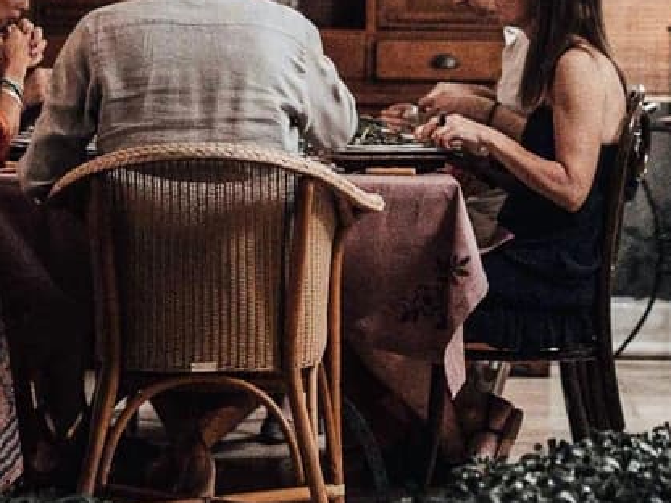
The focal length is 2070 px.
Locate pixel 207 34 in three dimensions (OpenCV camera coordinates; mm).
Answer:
(-251, -425, 4038)

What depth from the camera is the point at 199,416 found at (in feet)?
14.5

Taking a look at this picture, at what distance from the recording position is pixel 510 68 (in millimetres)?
5405

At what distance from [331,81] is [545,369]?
329cm

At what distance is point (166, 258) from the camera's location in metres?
3.87

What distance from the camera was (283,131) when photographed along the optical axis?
13.4 feet

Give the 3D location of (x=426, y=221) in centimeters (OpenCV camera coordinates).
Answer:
(19, -6, 446)

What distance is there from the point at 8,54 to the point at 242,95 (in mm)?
1256

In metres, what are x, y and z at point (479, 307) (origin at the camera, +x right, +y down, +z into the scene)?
(0.33, 0.13, 4.83)

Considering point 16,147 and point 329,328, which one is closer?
point 329,328

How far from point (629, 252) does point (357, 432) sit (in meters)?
3.62

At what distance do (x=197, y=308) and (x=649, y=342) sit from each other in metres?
4.21

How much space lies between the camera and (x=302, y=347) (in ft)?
13.0

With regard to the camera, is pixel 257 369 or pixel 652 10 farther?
pixel 652 10

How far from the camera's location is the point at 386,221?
14.6 ft

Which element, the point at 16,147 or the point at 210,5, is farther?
the point at 16,147

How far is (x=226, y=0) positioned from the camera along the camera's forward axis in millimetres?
4068

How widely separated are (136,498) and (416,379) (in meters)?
0.88

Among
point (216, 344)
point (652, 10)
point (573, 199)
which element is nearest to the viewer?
point (216, 344)

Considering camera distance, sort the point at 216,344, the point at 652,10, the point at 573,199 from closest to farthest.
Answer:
the point at 216,344
the point at 573,199
the point at 652,10

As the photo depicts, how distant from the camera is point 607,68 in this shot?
15.8ft

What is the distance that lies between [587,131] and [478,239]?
1.22 ft

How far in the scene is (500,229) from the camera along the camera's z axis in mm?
4859
